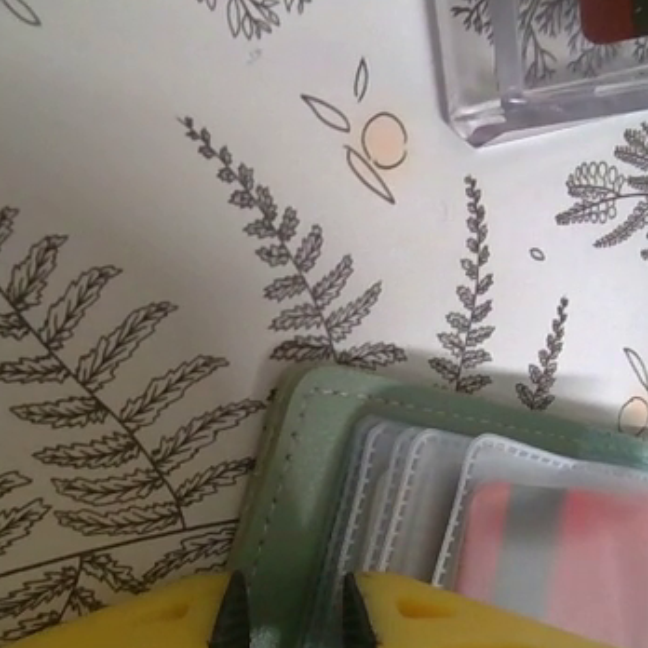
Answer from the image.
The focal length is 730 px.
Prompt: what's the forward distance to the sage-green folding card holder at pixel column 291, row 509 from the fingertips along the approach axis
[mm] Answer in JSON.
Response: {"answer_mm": 8}

